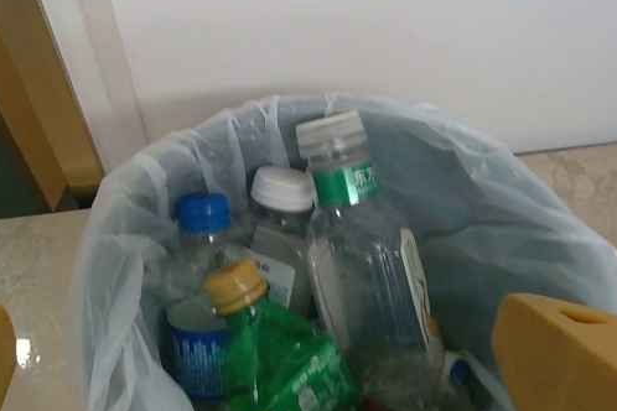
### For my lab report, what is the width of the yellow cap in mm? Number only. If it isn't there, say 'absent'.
28

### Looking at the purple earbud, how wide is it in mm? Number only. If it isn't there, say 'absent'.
absent

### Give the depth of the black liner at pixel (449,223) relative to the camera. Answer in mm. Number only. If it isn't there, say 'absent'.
absent

